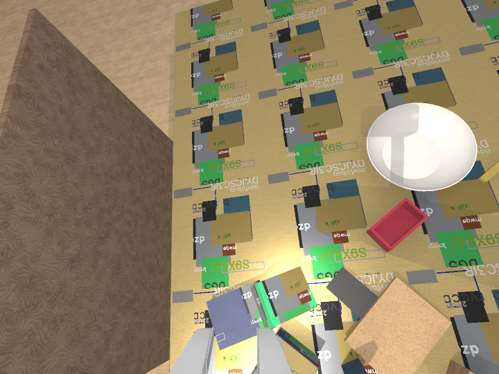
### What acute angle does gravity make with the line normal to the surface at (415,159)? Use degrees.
0 deg

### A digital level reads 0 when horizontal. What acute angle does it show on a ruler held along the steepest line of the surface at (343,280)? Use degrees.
0 deg

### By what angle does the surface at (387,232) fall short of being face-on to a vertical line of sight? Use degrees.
0 deg

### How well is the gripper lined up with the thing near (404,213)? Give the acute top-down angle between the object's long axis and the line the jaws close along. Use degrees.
38 deg

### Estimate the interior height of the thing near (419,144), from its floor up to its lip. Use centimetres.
4 centimetres

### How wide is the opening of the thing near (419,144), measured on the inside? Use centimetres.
15 centimetres

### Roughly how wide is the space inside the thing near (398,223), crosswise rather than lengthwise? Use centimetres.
3 centimetres

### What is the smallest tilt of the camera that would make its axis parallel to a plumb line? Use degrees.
23 deg

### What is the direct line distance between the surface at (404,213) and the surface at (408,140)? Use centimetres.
13 centimetres

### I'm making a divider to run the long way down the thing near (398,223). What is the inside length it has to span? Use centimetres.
7 centimetres

